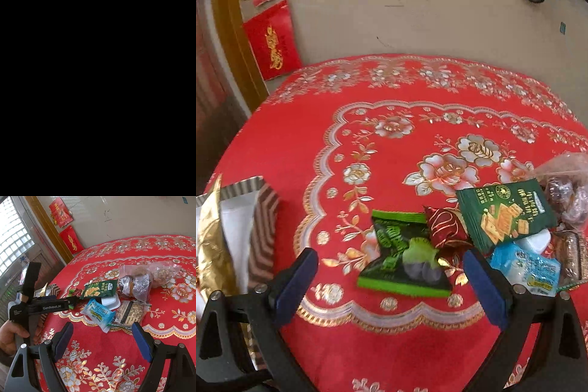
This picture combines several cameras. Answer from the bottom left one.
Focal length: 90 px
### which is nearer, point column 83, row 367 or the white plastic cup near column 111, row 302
Point column 83, row 367

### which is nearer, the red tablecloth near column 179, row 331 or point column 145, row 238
The red tablecloth near column 179, row 331

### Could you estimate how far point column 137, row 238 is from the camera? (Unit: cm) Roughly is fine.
45 centimetres

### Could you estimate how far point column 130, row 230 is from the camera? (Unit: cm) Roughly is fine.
47 centimetres

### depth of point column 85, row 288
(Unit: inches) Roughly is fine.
10 inches

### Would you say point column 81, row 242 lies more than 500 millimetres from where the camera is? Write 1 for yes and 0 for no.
1

